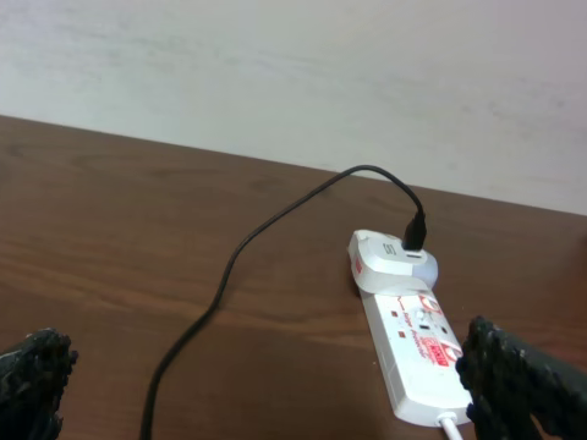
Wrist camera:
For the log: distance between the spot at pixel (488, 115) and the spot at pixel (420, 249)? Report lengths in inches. ~14 inches
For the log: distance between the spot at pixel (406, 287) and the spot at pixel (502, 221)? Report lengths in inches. ~13 inches
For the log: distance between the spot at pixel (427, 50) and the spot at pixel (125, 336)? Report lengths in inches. ~20 inches
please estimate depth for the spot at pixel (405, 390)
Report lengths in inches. ~11 inches
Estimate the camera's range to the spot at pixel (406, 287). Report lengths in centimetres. ~35 centimetres
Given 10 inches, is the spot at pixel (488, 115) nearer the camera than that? No
